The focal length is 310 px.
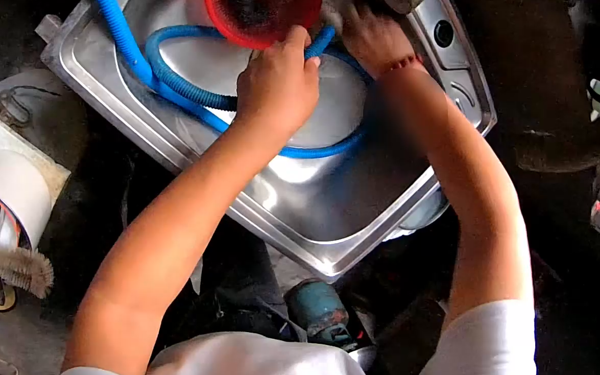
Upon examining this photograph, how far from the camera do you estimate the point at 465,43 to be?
14.63 inches

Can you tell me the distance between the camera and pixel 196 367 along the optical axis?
221 millimetres

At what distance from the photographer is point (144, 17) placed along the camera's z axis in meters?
0.375

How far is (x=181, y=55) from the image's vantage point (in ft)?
1.463

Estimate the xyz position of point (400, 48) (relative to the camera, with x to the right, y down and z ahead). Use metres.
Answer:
(0.130, -0.172, 0.353)

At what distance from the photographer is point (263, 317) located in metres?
0.390

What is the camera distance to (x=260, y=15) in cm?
42.0

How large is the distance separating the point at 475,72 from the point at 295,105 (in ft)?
1.047

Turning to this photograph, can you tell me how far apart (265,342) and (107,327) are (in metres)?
0.148

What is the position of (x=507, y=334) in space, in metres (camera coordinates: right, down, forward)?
(0.167, 0.119, 0.190)

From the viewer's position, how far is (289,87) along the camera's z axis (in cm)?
27.3

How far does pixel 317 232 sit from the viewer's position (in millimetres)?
463

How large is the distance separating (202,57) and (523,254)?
1.689ft

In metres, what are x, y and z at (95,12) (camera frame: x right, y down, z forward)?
(-0.204, -0.174, 0.228)

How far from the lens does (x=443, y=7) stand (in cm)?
33.9

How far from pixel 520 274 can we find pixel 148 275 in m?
0.324
